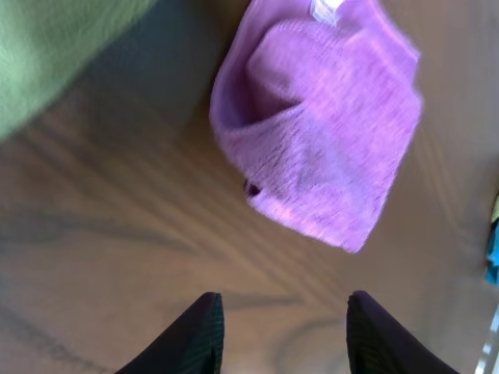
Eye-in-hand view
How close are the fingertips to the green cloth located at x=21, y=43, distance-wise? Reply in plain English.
Distance from the claw tips to the green cloth located at x=21, y=43 is estimated at 9 cm.
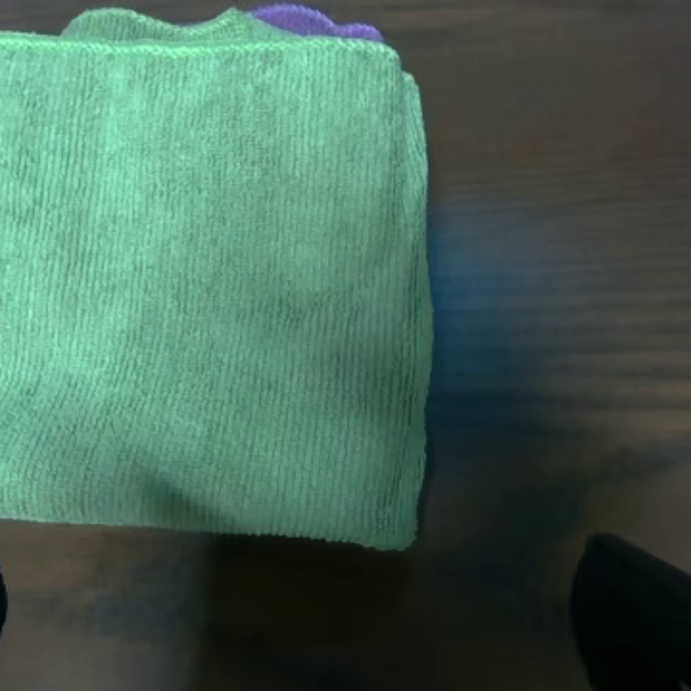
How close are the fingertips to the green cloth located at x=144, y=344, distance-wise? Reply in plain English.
Distance from the claw tips to the green cloth located at x=144, y=344 is estimated at 8 cm.
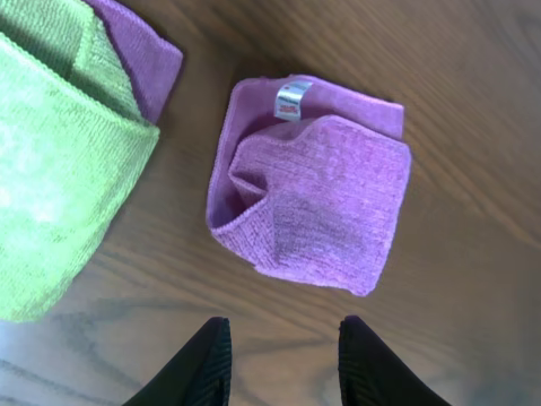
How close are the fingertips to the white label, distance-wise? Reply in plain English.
Distance from the claw tips to the white label is estimated at 22 cm.
